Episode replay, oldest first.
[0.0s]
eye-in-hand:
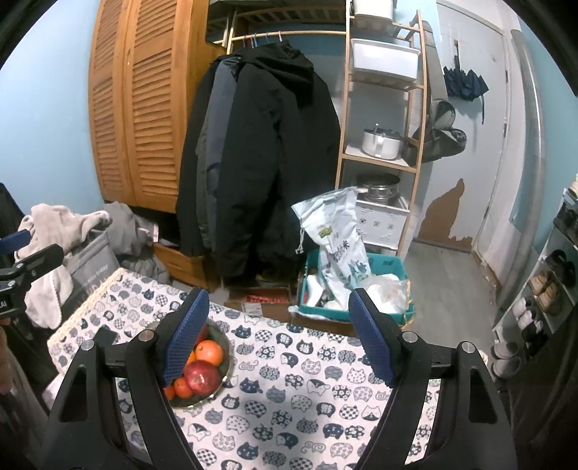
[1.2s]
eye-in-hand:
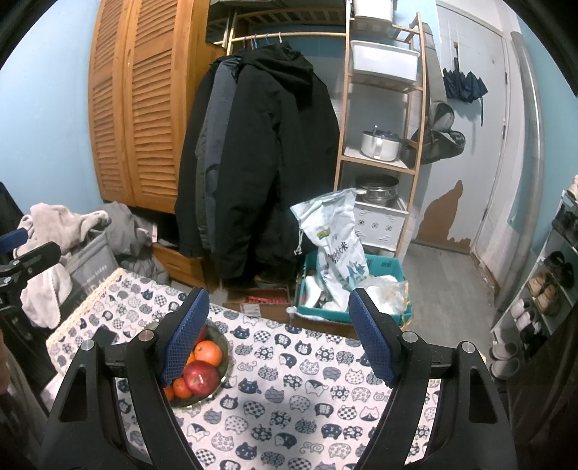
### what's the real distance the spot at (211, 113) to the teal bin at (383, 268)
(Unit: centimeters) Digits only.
78.5

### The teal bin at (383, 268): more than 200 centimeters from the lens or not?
No.

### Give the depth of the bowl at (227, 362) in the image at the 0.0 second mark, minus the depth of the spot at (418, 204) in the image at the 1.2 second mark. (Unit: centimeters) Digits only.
-60.2

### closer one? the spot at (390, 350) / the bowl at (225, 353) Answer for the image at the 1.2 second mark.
spot at (390, 350)

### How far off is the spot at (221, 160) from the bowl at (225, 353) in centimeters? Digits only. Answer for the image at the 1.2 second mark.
49.5

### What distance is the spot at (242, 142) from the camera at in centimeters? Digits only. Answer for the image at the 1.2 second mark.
56.8

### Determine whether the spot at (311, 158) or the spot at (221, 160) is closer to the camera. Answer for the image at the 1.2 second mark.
spot at (221, 160)

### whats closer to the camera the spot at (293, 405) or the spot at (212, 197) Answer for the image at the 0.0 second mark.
spot at (293, 405)

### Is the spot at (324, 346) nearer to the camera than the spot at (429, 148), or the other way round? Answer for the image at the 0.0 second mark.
spot at (324, 346)

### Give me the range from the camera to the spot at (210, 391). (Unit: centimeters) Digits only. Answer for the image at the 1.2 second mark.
31.1

